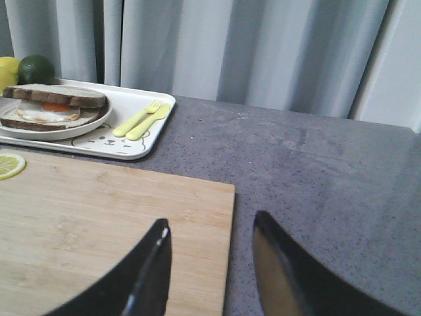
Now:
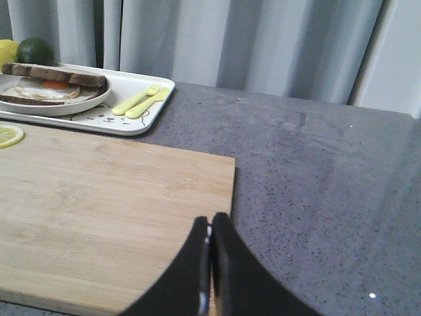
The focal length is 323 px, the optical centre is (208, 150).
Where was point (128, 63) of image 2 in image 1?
[129, 77]
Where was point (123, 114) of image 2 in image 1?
[124, 135]
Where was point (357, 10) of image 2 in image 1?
[358, 26]
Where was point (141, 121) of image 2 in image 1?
[142, 143]
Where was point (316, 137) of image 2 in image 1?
[316, 156]
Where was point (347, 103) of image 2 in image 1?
[348, 116]
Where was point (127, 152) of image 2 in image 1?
[127, 181]
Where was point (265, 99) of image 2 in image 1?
[265, 113]
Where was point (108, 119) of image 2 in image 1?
[108, 141]
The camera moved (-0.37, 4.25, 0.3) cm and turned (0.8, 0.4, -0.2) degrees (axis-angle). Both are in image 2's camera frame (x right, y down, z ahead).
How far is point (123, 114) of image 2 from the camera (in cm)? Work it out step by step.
In image 1: (124, 135)
Lens distortion: small
Corrected for the turn = (124, 135) rotated by (-0.8, -0.4, 0.2) degrees = (122, 139)
Parallax in y = 139 − 114 = 25 px
Pixels from centre = 139 − 150 = -11 px
Depth = (focal length × move down − pixels from centre × move ahead) ÷ parallax = (323 × 4.25 − (-11) × 0.3) ÷ 25 = (1372.75 − (-3.3)) ÷ 25 = 1376.05 ÷ 25 = 55.0 cm
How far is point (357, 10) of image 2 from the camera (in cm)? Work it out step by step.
In image 1: (358, 26)
Lens distortion: small
Corrected for the turn = (358, 26) rotated by (-0.8, -0.4, 0.2) degrees = (355, 32)
Parallax in y = 32 − 10 = 22 px
Pixels from centre = 32 − 150 = -118 px
Depth = (focal length × move down − pixels from centre × move ahead) ÷ parallax = (323 × 4.25 − (-118) × 0.3) ÷ 22 = (1372.75 − (-35.4)) ÷ 22 = 1408.15 ÷ 22 = 64.0 cm
